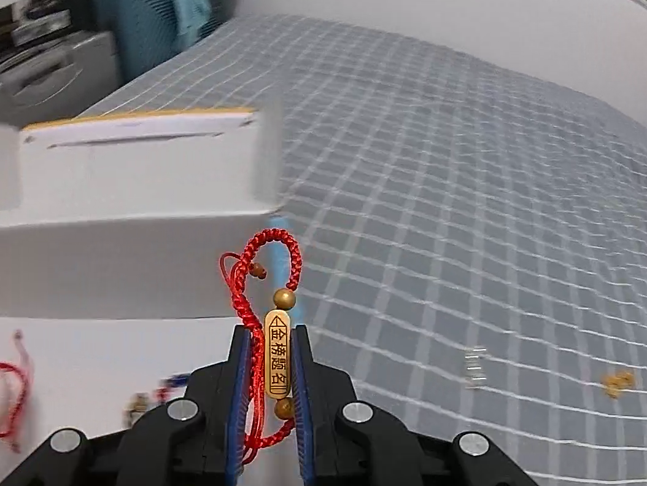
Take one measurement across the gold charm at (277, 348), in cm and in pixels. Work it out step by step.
Real size ≈ 3.0 cm
Endpoints: (277, 308), (277, 399)
Apparent size = 399 − 308 = 91 px
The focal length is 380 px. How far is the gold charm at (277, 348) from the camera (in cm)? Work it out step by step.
Distance from the camera = focal length × real size / apparent size = 380 × 3.0 / 91 = 12.5 cm
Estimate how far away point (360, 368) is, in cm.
30.3
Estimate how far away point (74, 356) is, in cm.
29.8
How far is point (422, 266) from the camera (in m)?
0.396
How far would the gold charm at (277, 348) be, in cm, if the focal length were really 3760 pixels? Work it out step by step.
Distance from the camera = focal length × real size / apparent size = 3760 × 3.0 / 91 = 124.0 cm
